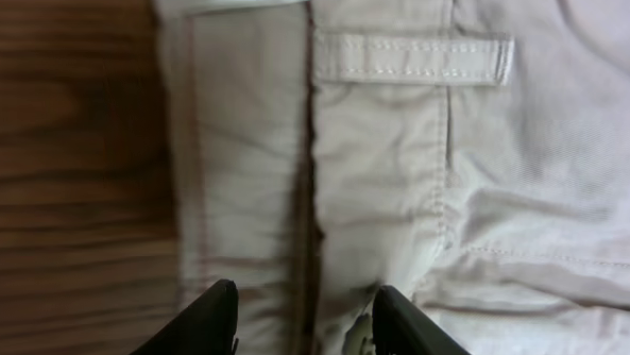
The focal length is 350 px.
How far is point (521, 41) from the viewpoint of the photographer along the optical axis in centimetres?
11.7

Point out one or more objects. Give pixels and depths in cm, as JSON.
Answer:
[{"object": "waistband", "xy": [245, 144], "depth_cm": 10.9}]

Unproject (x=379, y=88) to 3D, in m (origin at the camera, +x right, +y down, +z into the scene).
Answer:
(0.021, -0.029, 0.113)

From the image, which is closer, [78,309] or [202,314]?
[202,314]

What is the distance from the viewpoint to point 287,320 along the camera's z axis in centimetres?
12.9

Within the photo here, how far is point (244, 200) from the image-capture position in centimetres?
11.4

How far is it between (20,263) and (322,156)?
0.097m

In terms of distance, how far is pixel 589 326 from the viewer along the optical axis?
156 mm

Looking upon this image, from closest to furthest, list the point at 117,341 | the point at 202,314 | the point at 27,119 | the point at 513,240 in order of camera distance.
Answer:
the point at 202,314 → the point at 27,119 → the point at 117,341 → the point at 513,240

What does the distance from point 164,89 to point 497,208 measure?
0.123m

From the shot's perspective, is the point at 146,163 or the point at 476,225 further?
the point at 476,225

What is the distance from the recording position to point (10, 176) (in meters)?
0.095

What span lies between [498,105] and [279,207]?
8.6 cm

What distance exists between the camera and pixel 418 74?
0.378 ft

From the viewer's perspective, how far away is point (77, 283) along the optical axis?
0.105 meters

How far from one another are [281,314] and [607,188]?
0.446ft

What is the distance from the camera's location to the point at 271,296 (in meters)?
0.126

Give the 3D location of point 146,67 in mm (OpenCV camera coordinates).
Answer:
(-47, -31, 95)
